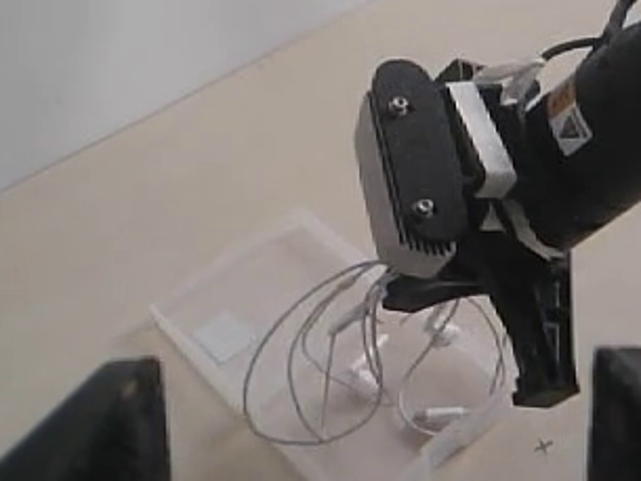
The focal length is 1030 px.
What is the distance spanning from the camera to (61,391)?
0.575 meters

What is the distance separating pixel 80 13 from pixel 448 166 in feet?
1.223

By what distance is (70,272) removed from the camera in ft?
2.098

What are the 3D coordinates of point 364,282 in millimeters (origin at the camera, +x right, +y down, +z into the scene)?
(25, 24, 594)

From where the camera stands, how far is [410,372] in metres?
0.543

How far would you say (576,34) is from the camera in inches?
28.87

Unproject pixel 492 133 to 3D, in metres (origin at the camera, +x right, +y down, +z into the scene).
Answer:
(0.065, -0.040, 0.383)

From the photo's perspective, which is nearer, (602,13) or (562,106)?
(562,106)

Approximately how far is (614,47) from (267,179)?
13.57 inches

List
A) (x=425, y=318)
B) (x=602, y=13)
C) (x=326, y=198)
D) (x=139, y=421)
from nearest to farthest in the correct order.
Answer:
(x=139, y=421) → (x=425, y=318) → (x=326, y=198) → (x=602, y=13)

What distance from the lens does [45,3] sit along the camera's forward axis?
644 mm

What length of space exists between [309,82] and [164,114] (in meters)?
0.106

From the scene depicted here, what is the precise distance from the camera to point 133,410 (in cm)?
10.6

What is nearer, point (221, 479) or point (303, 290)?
point (221, 479)

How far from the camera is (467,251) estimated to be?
382mm

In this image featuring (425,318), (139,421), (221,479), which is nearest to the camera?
(139,421)

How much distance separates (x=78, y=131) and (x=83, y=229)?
86mm

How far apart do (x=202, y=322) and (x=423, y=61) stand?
0.268 m

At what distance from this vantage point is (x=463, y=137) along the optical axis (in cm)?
38.1

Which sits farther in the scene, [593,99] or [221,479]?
[221,479]

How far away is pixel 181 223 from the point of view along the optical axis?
2.149 feet

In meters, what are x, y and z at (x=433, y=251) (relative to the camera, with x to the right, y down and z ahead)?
(0.040, 0.004, 0.362)

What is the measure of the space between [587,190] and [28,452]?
0.990 ft
